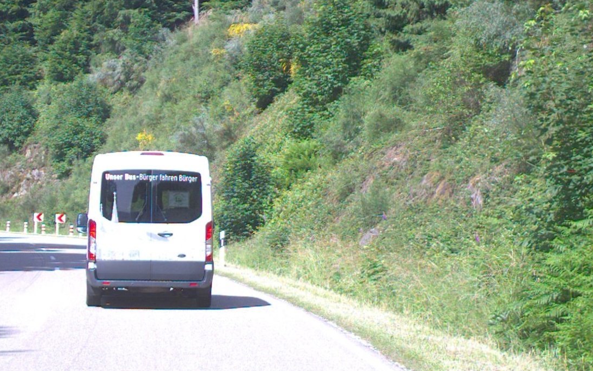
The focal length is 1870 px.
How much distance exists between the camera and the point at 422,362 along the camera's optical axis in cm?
1927

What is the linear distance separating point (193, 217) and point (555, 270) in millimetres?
7179

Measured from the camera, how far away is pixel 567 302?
2205 cm

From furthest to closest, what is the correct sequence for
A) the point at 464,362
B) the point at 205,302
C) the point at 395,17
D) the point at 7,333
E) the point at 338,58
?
the point at 395,17, the point at 338,58, the point at 205,302, the point at 7,333, the point at 464,362

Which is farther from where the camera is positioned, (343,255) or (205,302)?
(343,255)

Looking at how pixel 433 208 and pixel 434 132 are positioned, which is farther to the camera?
pixel 434 132

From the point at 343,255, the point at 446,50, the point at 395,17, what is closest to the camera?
the point at 343,255

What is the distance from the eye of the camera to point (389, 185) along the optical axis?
50.9 m

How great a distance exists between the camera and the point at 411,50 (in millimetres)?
69230

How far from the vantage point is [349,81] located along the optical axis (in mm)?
73791

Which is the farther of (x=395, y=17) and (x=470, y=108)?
(x=395, y=17)

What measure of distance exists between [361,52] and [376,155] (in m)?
15.5

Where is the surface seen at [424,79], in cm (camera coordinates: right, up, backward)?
(445, 366, -6536)

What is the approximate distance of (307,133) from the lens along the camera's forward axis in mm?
74065

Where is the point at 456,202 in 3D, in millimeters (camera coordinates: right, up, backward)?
(4200, -451, -49124)

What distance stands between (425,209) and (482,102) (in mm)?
7902

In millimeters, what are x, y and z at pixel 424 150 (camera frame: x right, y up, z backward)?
(3743, 1028, -54760)

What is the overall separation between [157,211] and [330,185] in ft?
122

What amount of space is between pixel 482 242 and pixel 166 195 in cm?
771

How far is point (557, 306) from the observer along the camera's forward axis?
2214 centimetres

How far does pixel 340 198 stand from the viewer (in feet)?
196

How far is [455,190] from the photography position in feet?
163

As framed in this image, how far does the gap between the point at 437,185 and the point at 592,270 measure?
2883 cm
